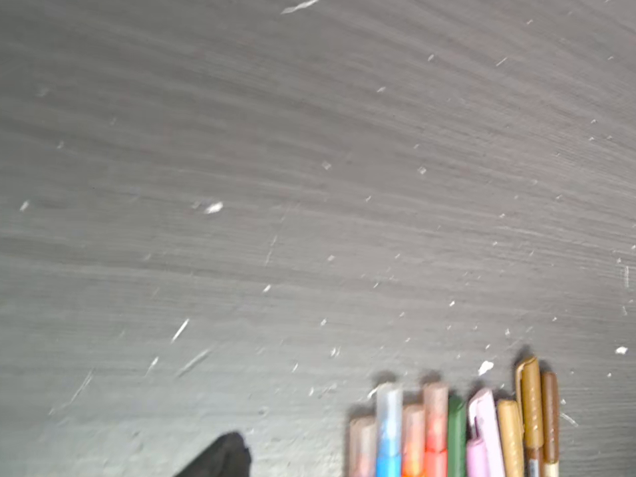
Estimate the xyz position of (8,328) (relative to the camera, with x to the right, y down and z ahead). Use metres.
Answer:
(-0.122, 0.034, 0.230)

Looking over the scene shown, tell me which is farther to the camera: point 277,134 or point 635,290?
point 635,290

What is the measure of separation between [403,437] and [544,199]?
0.596 ft

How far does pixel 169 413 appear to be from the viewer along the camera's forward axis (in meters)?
0.244

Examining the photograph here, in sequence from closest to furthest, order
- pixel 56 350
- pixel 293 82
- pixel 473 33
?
pixel 56 350
pixel 293 82
pixel 473 33

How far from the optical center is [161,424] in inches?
9.56

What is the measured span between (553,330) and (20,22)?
34.2 cm

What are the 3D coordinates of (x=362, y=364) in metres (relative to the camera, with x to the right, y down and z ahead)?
(0.029, 0.069, 0.267)

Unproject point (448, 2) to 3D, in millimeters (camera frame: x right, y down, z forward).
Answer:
(87, -148, 280)

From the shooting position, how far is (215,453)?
96 mm

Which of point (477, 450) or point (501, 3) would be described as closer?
point (477, 450)

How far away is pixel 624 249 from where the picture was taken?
0.321 metres

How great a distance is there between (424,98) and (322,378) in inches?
6.69

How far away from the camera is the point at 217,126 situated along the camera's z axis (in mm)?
247

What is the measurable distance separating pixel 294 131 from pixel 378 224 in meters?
0.069

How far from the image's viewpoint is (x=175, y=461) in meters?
0.244

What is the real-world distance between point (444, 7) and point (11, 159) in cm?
24.2

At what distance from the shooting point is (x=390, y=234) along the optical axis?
0.270 metres

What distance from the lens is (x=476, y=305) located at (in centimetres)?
28.6

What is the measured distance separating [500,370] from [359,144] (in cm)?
17.3

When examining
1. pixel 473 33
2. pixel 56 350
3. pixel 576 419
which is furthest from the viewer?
pixel 576 419

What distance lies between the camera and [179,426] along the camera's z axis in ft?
0.803
